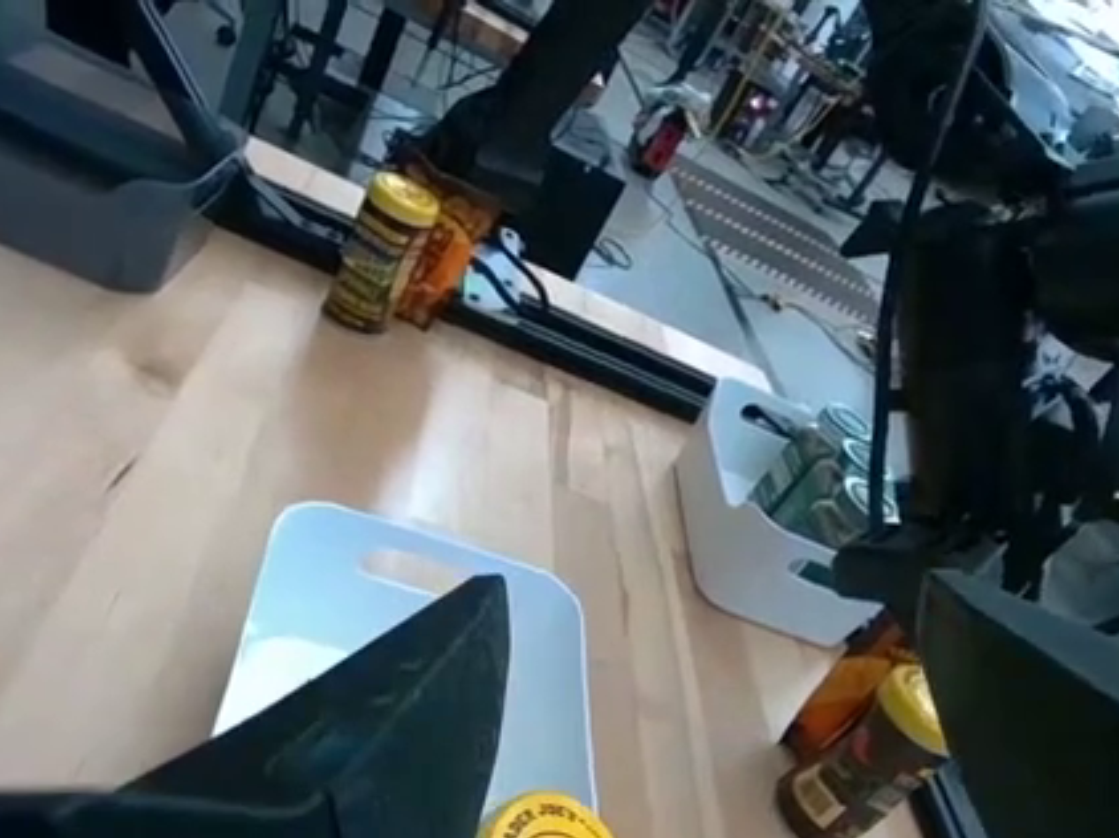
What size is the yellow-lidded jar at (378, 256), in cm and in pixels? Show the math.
Real span ≈ 11.2 cm
Edges: (348, 325), (411, 182)
Span in pixels = √((411 - 348)² + (325 - 182)²) = 156 px
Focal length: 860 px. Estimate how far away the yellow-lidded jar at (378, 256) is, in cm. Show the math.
Distance = focal length × real span / span in pixels = 860 × 11.2 / 156 = 61.7 cm
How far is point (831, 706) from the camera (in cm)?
50.0
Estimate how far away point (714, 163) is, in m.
5.371
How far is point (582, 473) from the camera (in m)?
0.636
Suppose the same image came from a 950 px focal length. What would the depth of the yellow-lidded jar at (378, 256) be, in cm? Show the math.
Distance = focal length × real span / span in pixels = 950 × 11.2 / 156 = 68.2 cm
